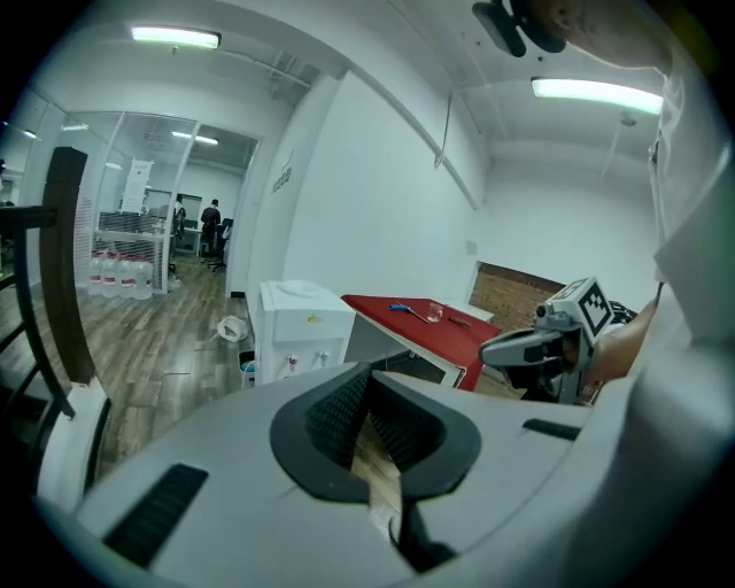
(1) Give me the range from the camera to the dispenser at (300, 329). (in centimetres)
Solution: 48.6 centimetres
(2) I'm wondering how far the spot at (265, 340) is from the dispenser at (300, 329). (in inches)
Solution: 4.1 inches
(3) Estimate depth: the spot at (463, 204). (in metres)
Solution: 1.826 metres
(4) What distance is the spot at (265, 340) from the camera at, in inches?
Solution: 17.2 inches
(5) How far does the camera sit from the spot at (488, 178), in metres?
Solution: 2.091 metres
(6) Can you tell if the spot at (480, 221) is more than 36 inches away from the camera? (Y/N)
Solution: Y
